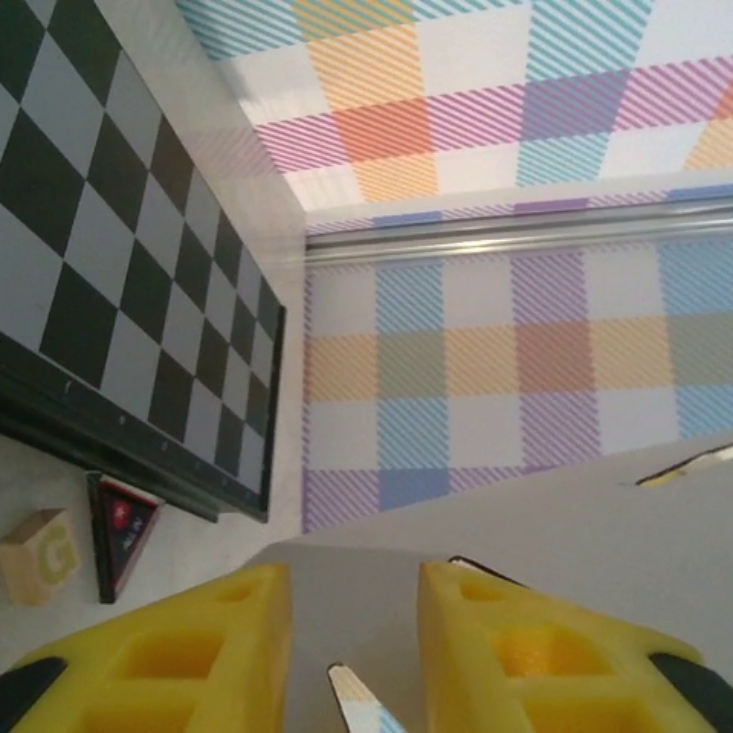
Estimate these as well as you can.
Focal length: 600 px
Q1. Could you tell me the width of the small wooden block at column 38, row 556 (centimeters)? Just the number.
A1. 3.1

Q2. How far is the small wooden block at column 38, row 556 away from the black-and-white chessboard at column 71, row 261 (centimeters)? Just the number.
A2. 12.4

